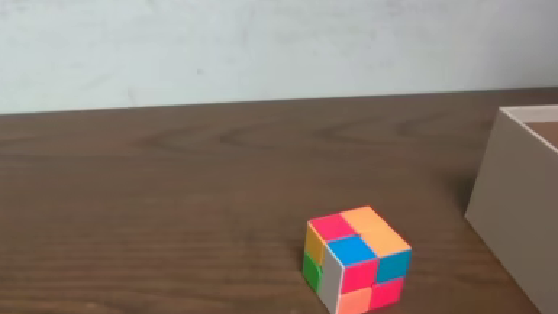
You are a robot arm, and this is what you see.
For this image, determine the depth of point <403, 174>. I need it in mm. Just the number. 480
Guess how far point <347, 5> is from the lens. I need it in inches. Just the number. 23.0
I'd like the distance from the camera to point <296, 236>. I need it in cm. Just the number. 38.7
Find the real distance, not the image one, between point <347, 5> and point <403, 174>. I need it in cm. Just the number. 22.8
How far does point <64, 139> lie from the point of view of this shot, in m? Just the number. 0.518
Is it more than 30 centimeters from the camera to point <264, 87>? Yep.
